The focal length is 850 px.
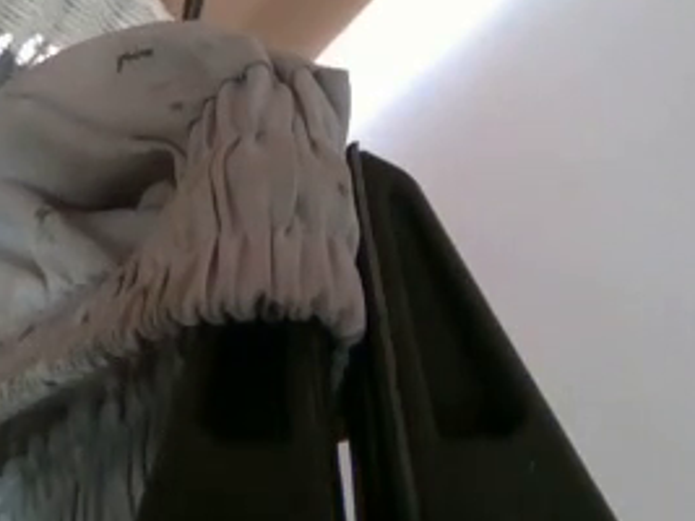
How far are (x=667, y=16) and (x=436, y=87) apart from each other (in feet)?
0.77

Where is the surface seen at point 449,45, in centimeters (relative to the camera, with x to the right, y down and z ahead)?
(9.7, -21.2, 84.0)

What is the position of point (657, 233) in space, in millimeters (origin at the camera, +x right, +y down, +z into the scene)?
(239, -22, 687)

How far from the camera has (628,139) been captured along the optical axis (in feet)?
2.30

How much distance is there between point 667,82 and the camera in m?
0.68

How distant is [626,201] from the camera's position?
70.5 cm

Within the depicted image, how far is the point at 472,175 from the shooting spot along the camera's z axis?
813 mm

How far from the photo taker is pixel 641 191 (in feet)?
2.28

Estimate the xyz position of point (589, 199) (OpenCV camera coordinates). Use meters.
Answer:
(0.198, -0.052, 0.727)

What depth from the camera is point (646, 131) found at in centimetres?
69.2

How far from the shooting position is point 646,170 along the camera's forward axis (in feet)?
2.27

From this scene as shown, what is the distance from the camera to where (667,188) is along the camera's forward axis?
2.235 ft

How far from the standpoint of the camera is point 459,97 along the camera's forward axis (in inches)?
32.55
